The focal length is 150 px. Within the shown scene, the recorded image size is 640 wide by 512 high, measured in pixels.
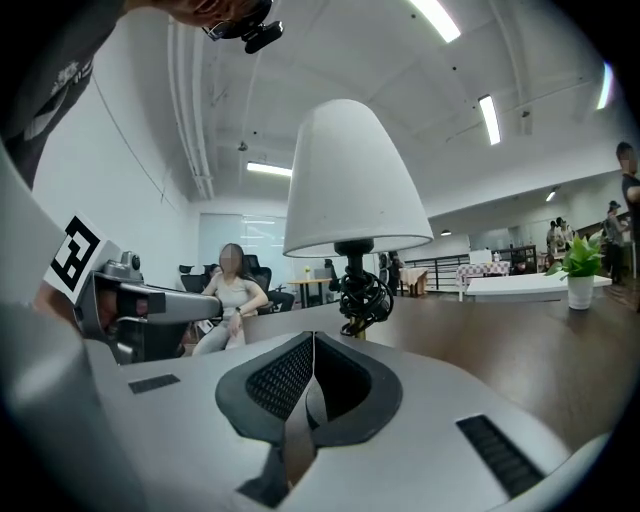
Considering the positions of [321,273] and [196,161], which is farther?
[321,273]

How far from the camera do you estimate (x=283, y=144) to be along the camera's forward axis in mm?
2554

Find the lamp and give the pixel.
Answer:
(356,179)

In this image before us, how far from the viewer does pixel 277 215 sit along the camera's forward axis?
3.42 metres

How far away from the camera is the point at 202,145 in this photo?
139.4 cm

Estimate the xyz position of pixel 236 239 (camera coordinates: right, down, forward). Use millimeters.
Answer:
(-1761, -347, 2981)

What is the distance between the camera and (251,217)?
10.341 feet

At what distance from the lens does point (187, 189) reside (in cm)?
233.5

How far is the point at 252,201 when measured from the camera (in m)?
3.17

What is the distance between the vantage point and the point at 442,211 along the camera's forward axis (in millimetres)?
3106

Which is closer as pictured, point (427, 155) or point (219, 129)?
point (219, 129)

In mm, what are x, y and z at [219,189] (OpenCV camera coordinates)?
(-2194, -1461, 2823)

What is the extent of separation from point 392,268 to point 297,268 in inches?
83.04

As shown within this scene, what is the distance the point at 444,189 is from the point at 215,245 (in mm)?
5481

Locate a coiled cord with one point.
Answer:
(362, 298)

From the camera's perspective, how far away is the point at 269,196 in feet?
10.99

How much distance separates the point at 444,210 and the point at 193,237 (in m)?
5.75

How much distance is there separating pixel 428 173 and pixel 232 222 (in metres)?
5.07
